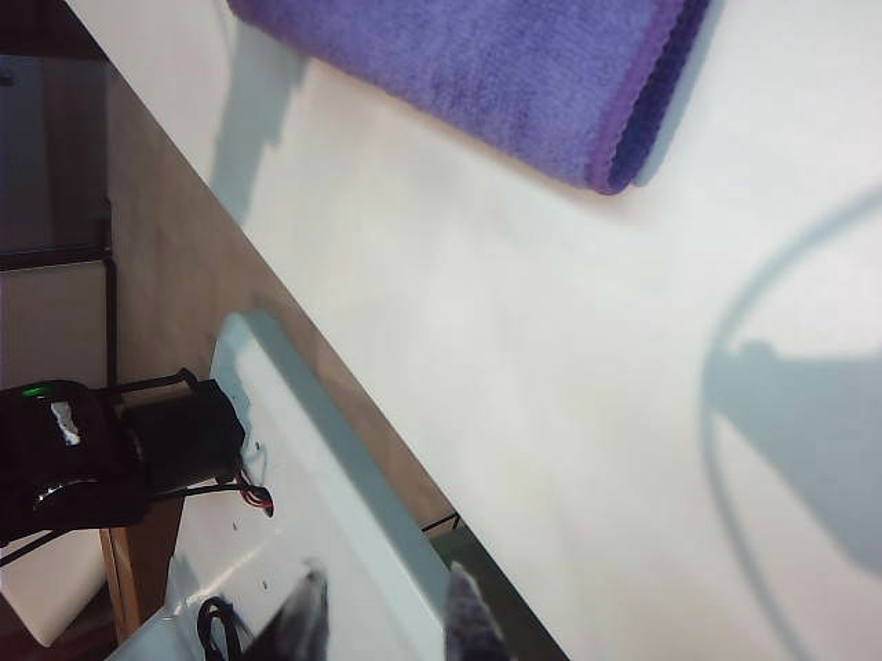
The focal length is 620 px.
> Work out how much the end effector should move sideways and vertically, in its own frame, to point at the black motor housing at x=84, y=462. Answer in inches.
7.5 inches to the left, then 6.1 inches down
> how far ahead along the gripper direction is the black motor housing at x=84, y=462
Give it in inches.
7.2 inches
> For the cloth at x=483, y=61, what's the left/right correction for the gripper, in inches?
0.6 inches to the right
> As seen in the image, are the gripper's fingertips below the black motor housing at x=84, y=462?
yes
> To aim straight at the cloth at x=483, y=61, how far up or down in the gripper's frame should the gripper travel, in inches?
2.1 inches up
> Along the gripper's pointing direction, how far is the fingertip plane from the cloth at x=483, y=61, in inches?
4.9 inches
